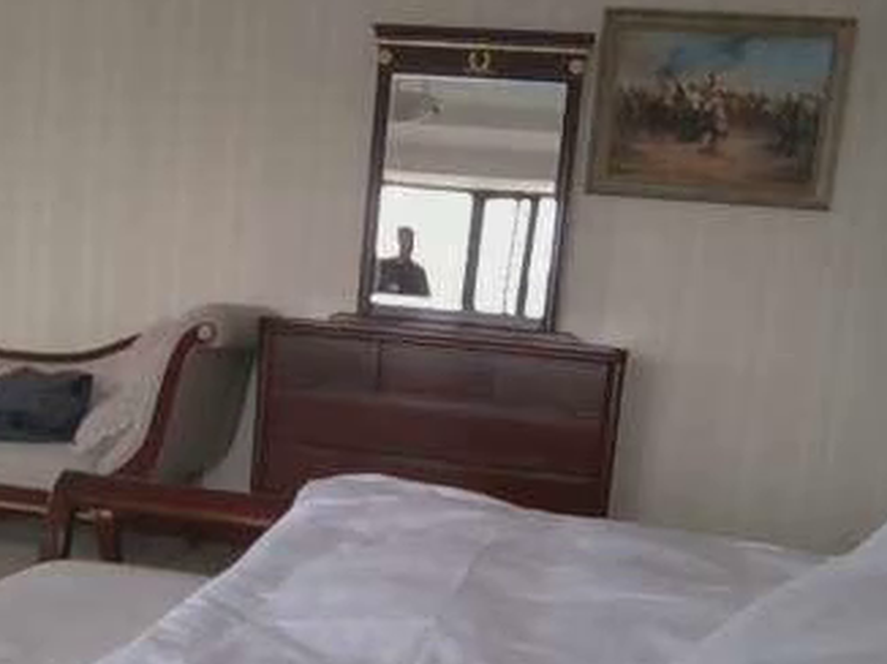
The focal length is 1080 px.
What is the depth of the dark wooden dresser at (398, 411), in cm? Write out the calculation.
Real size ≈ 112.9 cm
Endpoints: (259, 403), (615, 425)
Size in the image = √((615 - 259)² + (425 - 403)²) = 357 px
Distance from the camera = focal length · real size / size in the image = 1080 · 112.9 / 357 = 341.5 cm
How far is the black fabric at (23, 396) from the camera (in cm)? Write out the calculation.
Real size ≈ 24.4 cm
Endpoints: (23, 368), (23, 439)
Size in the image = 439 - 368 = 71 px
Distance from the camera = focal length · real size / size in the image = 1080 · 24.4 / 71 = 371.2 cm
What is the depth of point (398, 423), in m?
3.403
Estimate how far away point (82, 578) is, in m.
1.830
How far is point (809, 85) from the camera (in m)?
3.499
